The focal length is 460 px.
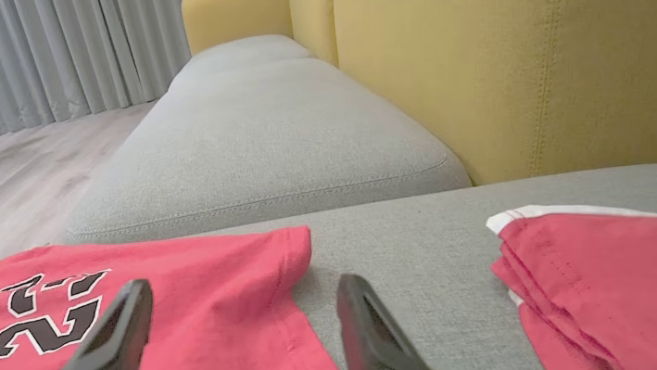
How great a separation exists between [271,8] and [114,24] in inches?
55.46

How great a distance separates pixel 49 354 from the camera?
8.99 inches

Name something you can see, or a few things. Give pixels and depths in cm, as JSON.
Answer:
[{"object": "yellow backrest", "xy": [572, 25], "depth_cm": 51.0}]

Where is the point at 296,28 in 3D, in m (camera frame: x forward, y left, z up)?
(2.341, 0.162, 0.745)

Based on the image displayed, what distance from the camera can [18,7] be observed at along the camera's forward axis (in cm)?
309.7

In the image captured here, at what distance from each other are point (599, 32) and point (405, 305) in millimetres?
385

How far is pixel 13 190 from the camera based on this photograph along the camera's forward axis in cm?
186.5

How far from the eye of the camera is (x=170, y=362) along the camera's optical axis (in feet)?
0.693

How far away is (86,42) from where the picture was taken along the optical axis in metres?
3.269

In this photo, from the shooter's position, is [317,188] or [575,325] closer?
[575,325]

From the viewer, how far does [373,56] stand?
108.9 cm

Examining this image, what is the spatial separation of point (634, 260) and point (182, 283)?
231 millimetres

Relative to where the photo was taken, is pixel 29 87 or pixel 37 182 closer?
pixel 37 182

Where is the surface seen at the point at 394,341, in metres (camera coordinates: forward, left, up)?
(0.088, -0.013, -0.030)

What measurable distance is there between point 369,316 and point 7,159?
3.075 meters

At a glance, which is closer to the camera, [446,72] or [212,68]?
[446,72]

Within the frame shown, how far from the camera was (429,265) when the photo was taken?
0.986ft

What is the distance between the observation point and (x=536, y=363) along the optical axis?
0.710 ft
